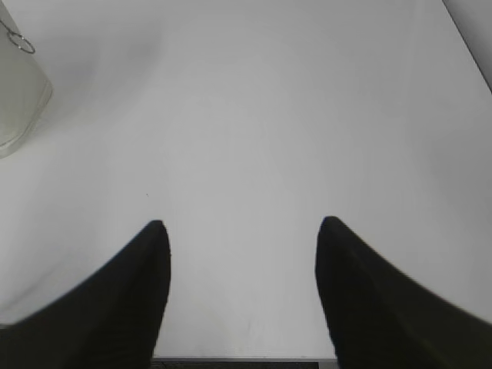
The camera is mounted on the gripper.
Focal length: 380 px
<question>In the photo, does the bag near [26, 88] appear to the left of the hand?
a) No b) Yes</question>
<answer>b)</answer>
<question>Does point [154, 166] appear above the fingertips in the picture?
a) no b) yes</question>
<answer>b)</answer>
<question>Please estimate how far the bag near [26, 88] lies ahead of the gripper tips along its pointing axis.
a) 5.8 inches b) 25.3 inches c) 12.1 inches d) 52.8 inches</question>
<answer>c)</answer>
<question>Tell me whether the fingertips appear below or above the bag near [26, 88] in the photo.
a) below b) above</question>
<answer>a)</answer>
